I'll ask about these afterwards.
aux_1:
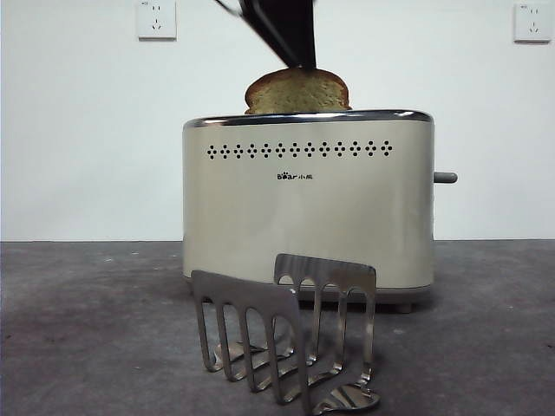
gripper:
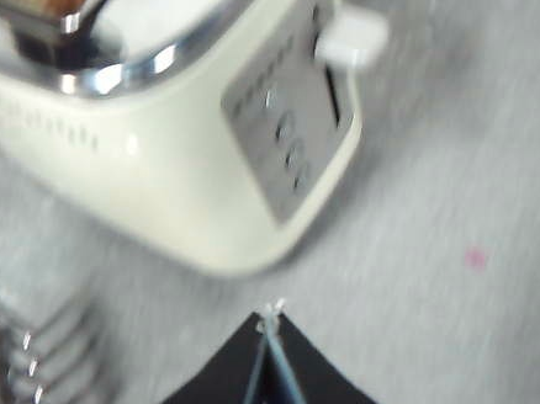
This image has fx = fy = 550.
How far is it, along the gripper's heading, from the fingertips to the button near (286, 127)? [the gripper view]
5.7 inches
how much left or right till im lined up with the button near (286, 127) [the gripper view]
right: 0.2 inches
